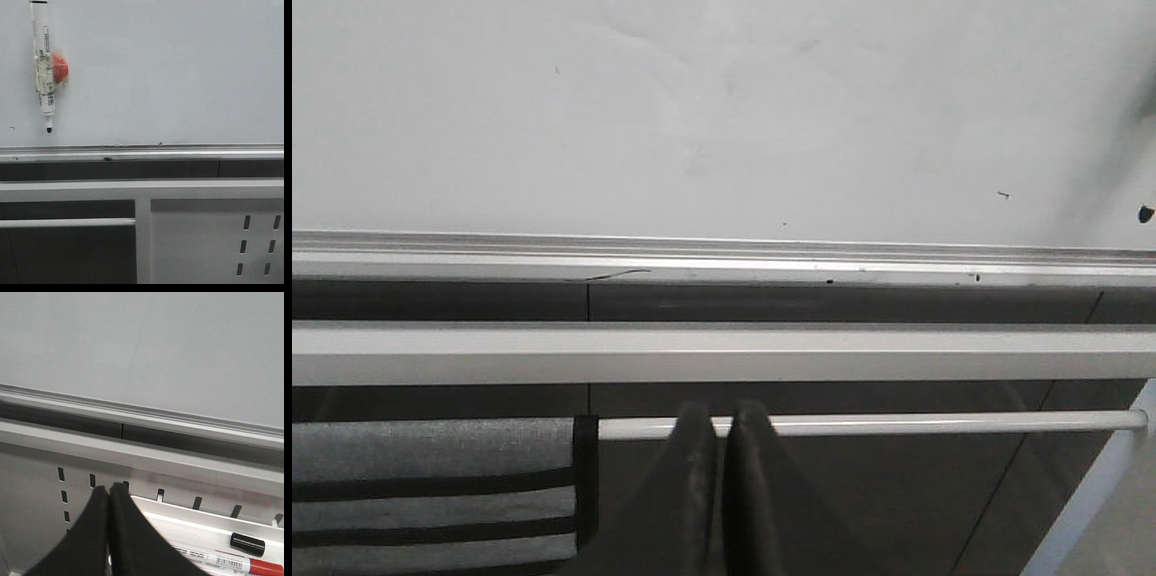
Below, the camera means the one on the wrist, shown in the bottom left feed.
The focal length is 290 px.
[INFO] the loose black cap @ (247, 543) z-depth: 313 millimetres
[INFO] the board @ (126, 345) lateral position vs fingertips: right: 14 millimetres
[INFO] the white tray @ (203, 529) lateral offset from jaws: right: 107 millimetres
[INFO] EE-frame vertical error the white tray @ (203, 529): down: 154 millimetres
